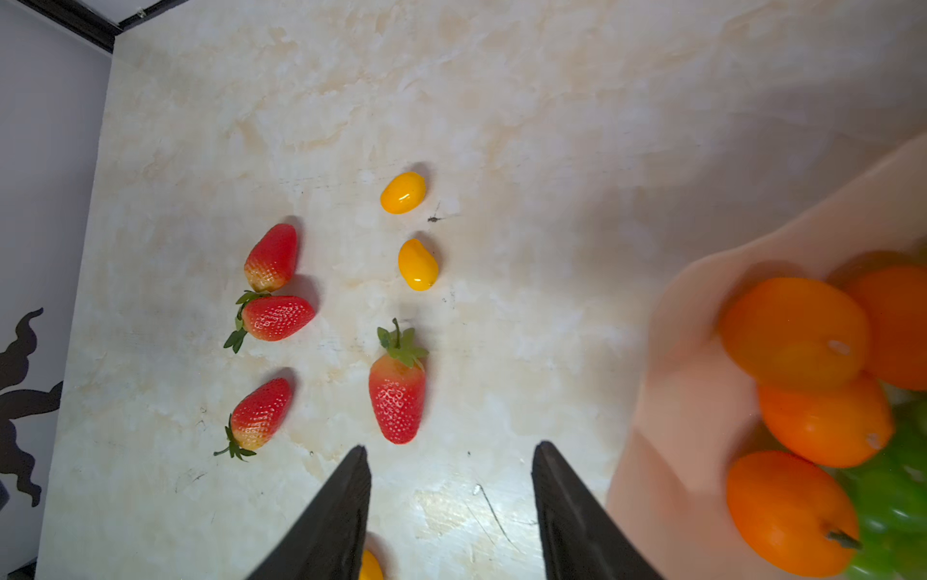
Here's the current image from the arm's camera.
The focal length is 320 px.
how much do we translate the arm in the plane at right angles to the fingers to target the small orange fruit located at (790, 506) Right by 14.0 cm, down by 5.1 cm.
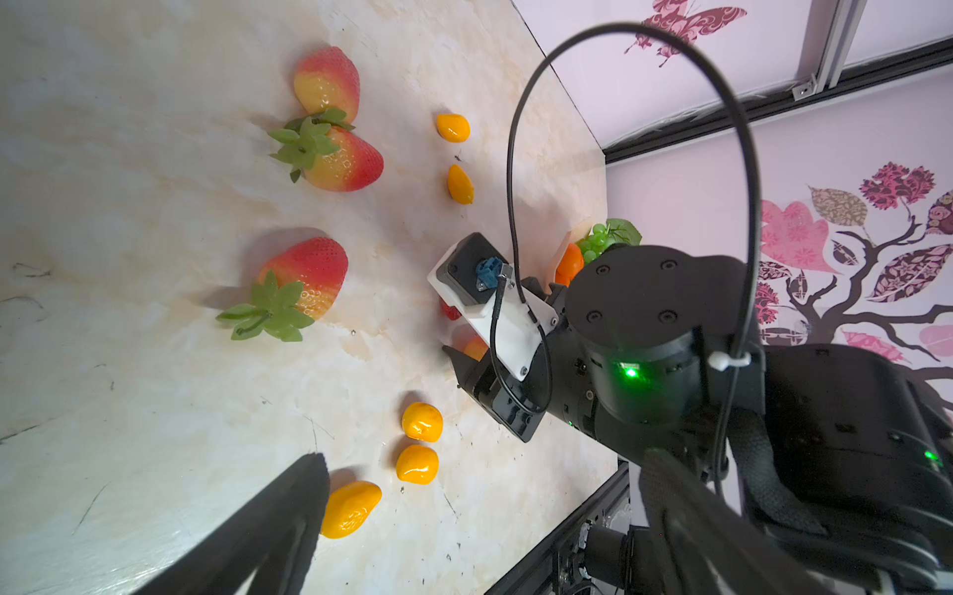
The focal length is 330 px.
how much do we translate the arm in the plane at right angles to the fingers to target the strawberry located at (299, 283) Left by 9.5 cm, up by 1.0 cm.
